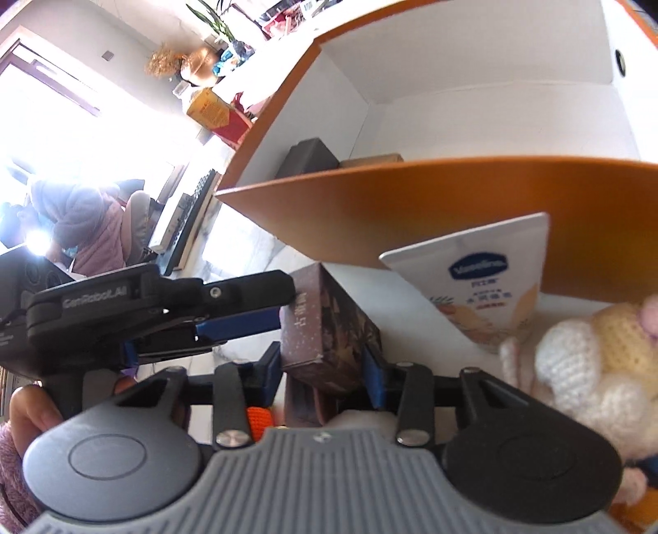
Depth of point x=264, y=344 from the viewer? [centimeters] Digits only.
28.7
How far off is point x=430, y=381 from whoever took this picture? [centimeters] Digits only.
8.3
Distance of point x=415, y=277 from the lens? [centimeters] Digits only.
10.7
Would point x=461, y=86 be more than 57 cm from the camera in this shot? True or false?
False
